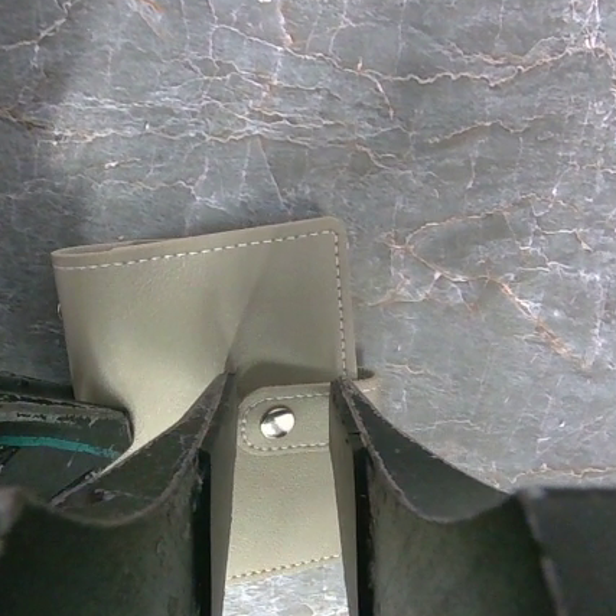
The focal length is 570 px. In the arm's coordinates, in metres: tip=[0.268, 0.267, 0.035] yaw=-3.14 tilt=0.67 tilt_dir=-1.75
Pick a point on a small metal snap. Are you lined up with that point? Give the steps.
Small metal snap: at (276, 423)
Going straight down, the gripper lands at: (278, 378)
Gap right in the image ≈ -0.001 m
Gap up in the image ≈ -0.013 m
Image right, in the arm's axes = (cos(yaw), sin(yaw)) = (cos(-3.14), sin(-3.14)) = (-1.000, -0.002)
Image up, in the arm's axes = (-sin(yaw), cos(yaw)) = (0.002, -1.000)
Move = gap right × image right + gap up × image up = -0.001 × (-1.000, -0.002) + (-0.013) × (0.002, -1.000) = (0.001, 0.013) m
Goal = tip + move = (0.268, 0.267) + (0.001, 0.013) = (0.269, 0.280) m
Distance to move = √(0.001² + 0.013²) = 0.013 m
Lined up (within 0.02 m)? 0.013 < 0.02, so yes
